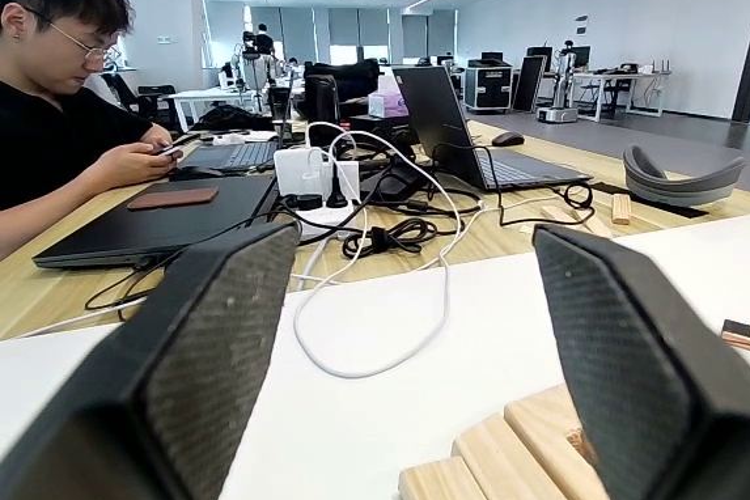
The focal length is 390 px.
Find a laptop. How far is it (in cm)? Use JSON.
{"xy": [193, 224], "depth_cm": 55.8}
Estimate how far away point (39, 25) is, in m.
0.704
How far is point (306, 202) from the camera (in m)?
0.593
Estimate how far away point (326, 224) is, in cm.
54.7
